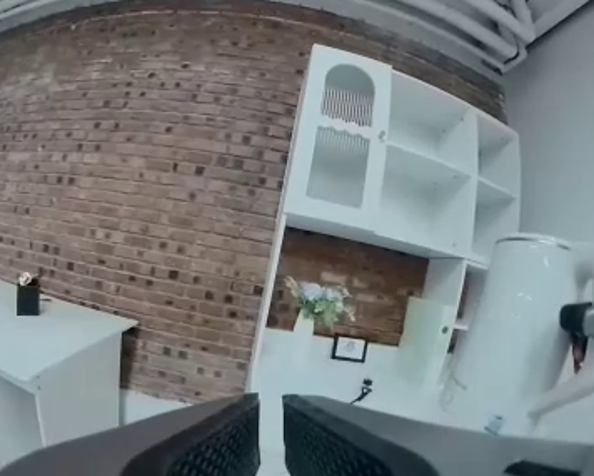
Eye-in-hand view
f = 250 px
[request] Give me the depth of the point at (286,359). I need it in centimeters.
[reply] Around 87.1 cm.
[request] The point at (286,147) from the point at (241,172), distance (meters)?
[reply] Best guess: 0.225 m.
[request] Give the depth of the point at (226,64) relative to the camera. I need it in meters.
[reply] 1.069 m.
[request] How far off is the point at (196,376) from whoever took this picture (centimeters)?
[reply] That's 95.7 cm.
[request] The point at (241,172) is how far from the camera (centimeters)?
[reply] Roughly 104.3 cm.
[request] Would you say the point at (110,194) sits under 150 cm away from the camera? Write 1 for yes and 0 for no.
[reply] 1
